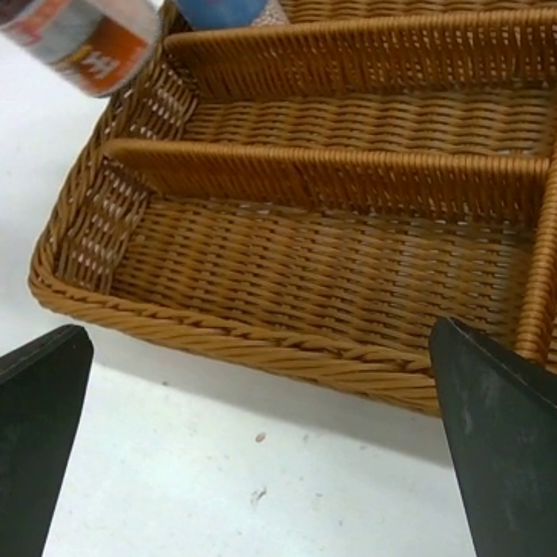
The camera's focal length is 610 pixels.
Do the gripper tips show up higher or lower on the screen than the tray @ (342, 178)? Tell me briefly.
The gripper tips are lower in the picture.
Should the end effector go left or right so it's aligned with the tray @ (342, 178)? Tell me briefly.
Measured against the claw, the tray @ (342, 178) lies right.
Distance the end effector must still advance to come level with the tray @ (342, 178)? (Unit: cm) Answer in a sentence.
The approach-axis offset between the TCP and the tray @ (342, 178) is 14.3 centimeters.
